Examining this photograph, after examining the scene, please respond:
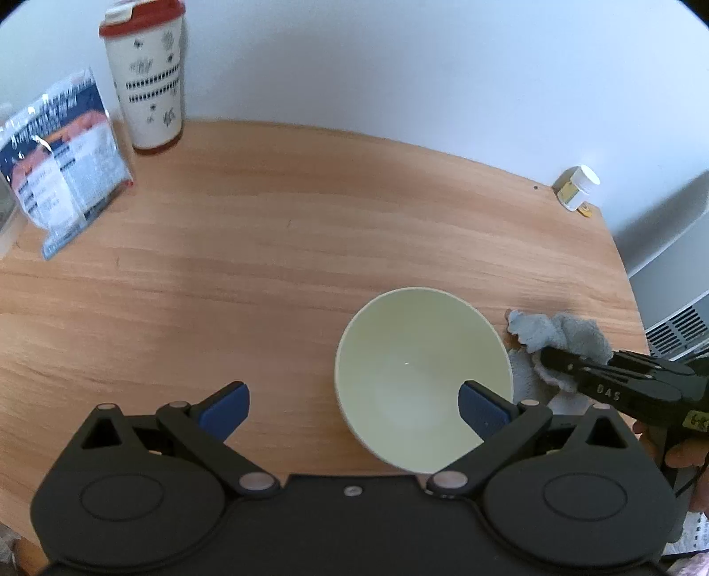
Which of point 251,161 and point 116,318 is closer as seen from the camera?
point 116,318

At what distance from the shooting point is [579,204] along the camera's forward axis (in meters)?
0.417

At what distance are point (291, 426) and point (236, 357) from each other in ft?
0.215

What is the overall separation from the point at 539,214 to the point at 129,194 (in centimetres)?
51.4

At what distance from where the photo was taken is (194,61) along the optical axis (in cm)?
26.9

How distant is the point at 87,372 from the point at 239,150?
27.8cm

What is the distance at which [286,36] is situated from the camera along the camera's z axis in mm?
260

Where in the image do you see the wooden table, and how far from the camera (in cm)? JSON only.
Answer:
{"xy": [310, 231], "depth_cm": 30.0}

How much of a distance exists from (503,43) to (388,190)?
0.750 ft

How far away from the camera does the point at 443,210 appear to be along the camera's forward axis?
35.2 centimetres

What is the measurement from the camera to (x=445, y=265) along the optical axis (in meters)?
0.317

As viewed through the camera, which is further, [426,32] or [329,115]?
[329,115]

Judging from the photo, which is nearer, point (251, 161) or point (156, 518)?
point (156, 518)

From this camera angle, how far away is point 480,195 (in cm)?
38.3

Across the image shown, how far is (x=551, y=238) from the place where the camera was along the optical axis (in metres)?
0.384

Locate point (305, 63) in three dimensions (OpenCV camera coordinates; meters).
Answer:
(-0.054, -0.266, 0.294)

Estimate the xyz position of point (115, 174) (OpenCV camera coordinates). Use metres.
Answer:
(-0.241, -0.129, 0.250)

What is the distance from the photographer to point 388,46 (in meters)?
0.276
